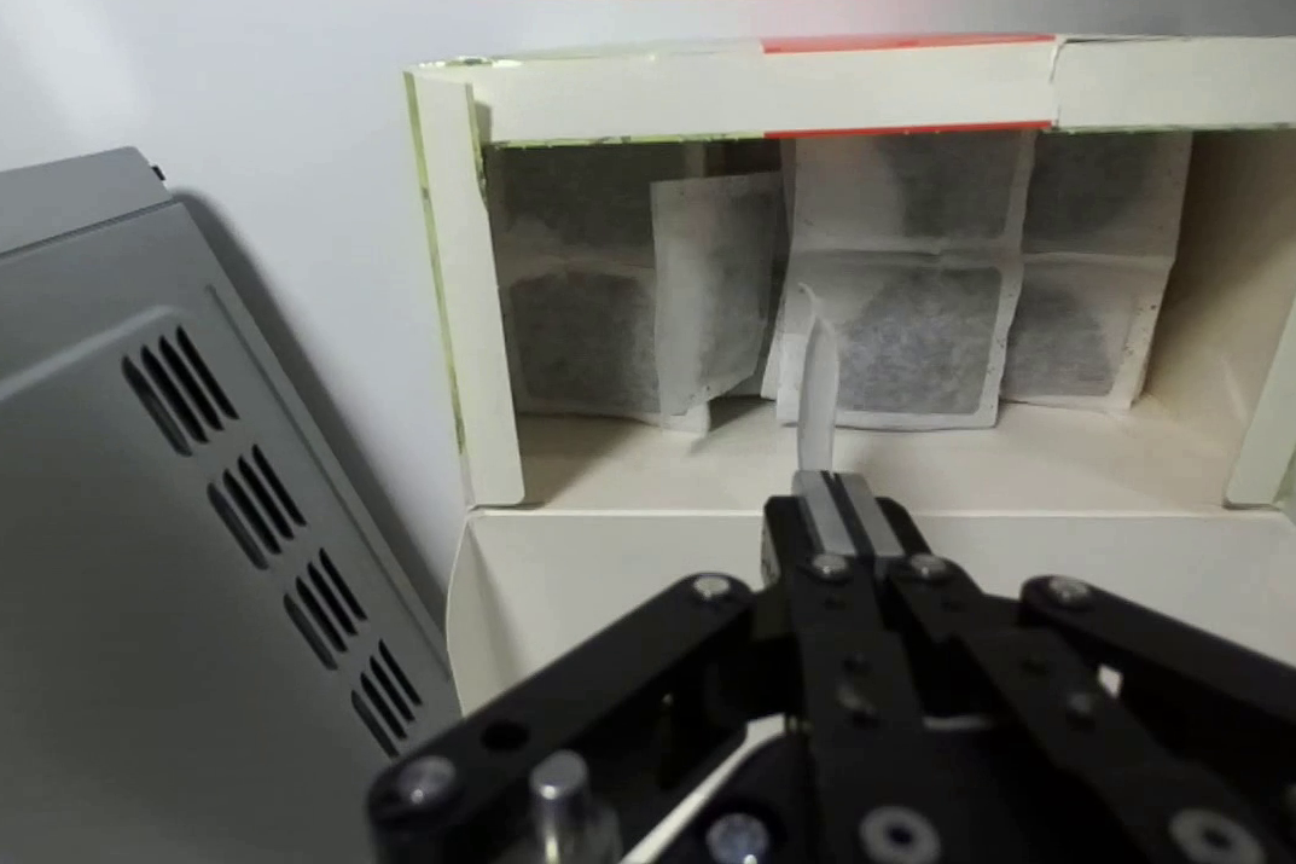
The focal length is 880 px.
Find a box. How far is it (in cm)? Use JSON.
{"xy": [1128, 499], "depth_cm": 27.1}
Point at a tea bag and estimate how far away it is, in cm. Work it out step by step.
Position in the image: (913, 306)
Edge pixels: (895, 428), (901, 254)
Size in the image = √((901 - 895)² + (428 - 254)²) = 174 px
Real size ≈ 6.2 cm
Distance from the camera = focal length · real size / size in the image = 880 · 6.2 / 174 = 31.4 cm
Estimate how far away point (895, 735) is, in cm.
8.6
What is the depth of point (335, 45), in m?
0.324
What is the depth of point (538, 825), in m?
0.087
